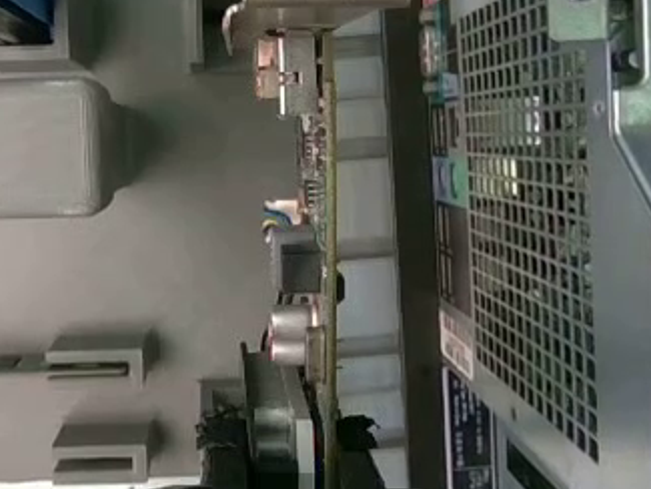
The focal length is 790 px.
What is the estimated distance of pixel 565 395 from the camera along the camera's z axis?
199 millimetres

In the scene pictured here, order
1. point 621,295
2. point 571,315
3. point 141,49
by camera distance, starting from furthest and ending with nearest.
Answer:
point 141,49
point 571,315
point 621,295

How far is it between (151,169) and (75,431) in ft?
0.348

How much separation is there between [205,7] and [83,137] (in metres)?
0.123

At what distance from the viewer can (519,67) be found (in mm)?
209

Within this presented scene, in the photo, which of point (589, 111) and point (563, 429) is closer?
point (589, 111)

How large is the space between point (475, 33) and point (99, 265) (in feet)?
0.534

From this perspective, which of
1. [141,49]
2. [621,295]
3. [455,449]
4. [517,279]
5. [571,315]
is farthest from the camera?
[455,449]

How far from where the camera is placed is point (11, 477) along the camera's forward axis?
30.7 cm

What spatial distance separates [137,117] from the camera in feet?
0.967

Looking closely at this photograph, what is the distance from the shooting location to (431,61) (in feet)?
0.923

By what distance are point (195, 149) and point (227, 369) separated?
3.46 inches

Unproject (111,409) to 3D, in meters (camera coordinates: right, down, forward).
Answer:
(-0.085, 0.066, 0.309)

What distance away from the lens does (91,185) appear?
0.159 m

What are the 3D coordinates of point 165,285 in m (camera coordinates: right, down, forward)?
(-0.063, 0.016, 0.305)

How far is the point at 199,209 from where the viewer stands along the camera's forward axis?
30.3 cm

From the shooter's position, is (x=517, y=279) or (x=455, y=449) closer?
(x=517, y=279)

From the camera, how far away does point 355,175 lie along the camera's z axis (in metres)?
0.313

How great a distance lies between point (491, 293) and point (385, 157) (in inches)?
3.33

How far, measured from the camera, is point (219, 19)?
0.277 metres

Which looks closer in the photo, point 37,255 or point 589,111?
point 589,111

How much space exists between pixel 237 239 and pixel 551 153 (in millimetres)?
144

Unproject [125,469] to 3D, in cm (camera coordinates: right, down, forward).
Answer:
(-7.5, 8.4, 29.0)
